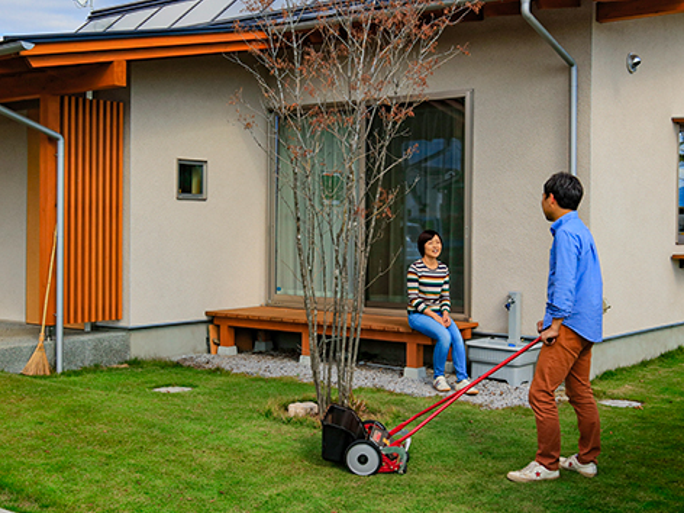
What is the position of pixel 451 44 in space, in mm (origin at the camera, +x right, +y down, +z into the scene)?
(1011, -1977, 8368)

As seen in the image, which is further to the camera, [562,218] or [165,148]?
[165,148]

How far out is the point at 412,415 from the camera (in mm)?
6622

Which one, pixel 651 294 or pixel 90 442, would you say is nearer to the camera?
pixel 90 442

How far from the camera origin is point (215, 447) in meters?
5.53

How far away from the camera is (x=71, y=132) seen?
26.6 feet

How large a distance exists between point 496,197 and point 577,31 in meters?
1.61

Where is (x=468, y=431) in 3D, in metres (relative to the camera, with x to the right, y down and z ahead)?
(0.83, 1.16, 6.24)

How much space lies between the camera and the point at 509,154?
26.9ft

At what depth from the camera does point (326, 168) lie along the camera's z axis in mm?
8738

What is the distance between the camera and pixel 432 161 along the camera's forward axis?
8814 mm

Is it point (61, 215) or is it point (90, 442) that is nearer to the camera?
point (90, 442)

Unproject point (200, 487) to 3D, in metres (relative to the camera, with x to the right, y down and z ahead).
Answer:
(-0.74, 1.20, 4.73)

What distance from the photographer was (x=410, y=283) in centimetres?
793

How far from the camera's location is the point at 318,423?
6.23 metres

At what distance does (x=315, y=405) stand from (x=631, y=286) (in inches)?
143

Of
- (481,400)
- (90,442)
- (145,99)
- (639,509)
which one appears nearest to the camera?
(639,509)

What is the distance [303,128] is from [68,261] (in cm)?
251

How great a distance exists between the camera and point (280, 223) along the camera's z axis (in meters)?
9.84

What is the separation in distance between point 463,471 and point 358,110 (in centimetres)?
230

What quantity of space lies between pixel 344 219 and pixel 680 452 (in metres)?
2.46

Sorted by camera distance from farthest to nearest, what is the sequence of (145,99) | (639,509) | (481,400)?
1. (145,99)
2. (481,400)
3. (639,509)

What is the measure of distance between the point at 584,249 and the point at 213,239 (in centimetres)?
523
